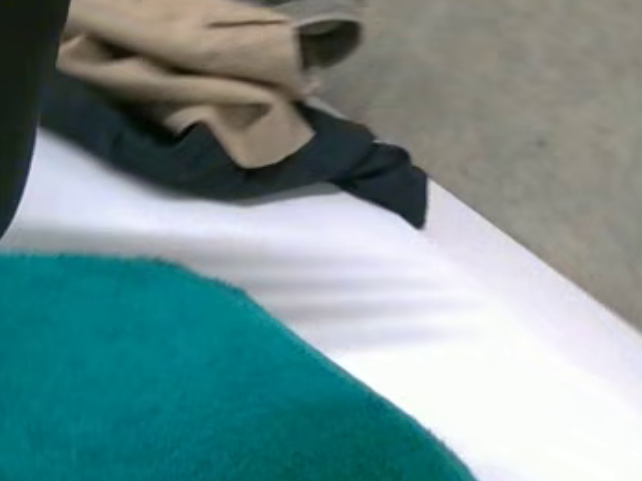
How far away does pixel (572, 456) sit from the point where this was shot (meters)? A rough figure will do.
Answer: Looks like 0.39 meters.
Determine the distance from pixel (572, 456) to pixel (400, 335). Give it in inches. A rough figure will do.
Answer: Approximately 5 inches.
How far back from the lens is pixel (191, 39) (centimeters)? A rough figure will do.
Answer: 46 centimeters.
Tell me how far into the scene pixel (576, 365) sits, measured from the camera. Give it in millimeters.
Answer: Pixel (576, 365) sits about 512 millimeters away.
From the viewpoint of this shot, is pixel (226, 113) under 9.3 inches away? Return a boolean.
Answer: false
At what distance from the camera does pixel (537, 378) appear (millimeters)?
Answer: Approximately 462 millimeters.
